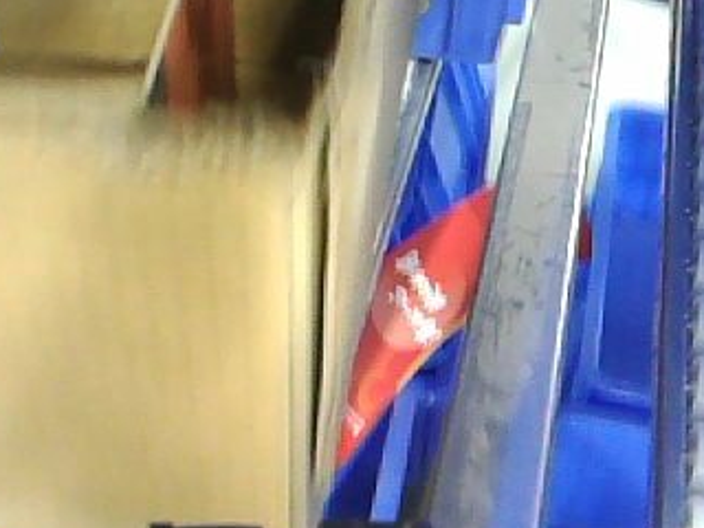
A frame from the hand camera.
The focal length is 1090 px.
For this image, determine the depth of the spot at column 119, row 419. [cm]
The depth is 27.6 cm.
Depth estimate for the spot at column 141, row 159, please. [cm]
Around 22.4 cm.
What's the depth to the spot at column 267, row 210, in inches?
8.9 in.
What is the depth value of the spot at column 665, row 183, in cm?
54.6 cm.
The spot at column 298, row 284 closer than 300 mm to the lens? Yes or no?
yes
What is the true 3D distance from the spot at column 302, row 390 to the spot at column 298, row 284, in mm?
About 31 mm.
